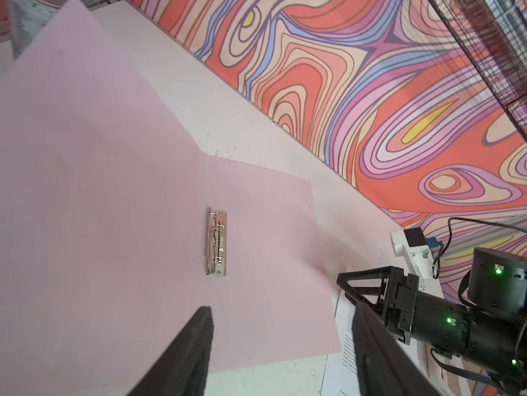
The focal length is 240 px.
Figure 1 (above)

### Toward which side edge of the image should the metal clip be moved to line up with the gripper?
right

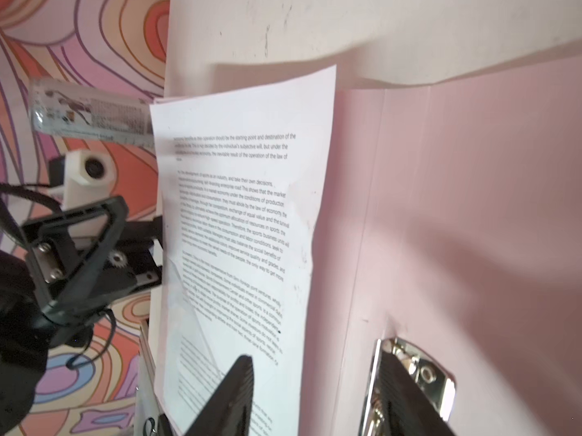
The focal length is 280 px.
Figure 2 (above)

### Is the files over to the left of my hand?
yes

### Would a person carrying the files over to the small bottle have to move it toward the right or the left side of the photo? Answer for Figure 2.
left

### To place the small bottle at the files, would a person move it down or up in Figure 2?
down

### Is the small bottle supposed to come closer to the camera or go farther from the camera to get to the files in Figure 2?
closer

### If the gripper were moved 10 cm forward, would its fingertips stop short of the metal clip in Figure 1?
yes

